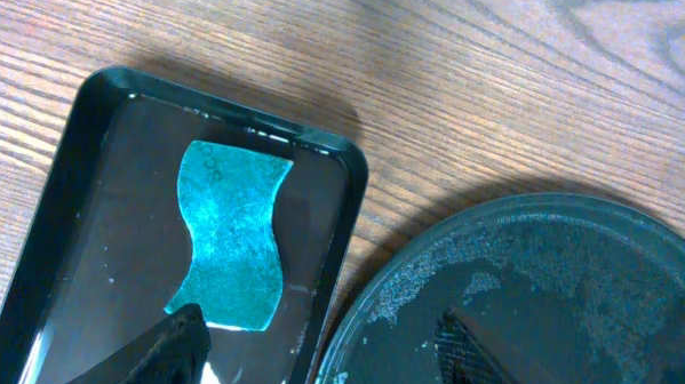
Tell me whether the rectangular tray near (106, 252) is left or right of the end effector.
The answer is left.
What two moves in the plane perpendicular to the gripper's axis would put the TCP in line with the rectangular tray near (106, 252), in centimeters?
Move 14.9 centimeters left and 7.7 centimeters down.
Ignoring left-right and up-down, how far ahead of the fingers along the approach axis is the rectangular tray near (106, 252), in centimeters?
Still 14.2 centimeters.
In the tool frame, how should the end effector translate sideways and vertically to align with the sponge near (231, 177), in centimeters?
The gripper should go 5.8 centimeters left and 2.4 centimeters down.
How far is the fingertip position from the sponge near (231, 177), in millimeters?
It's 162 millimeters.
